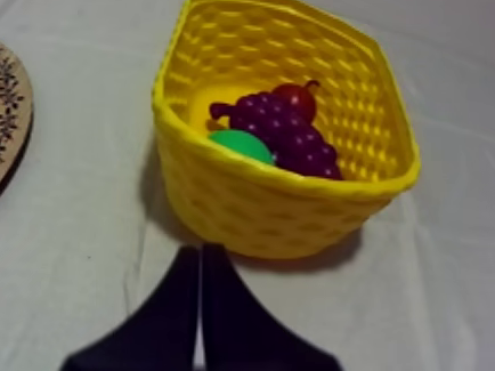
Q1. What's the distance from my viewpoint to the green fruit at (x=246, y=138)? Answer in centimetres. Format: JSON
A1. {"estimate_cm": 31.0}

Q2. how wide is the yellow basket at (x=254, y=39), more than 10 centimetres? Format: JSON
A2. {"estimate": true}

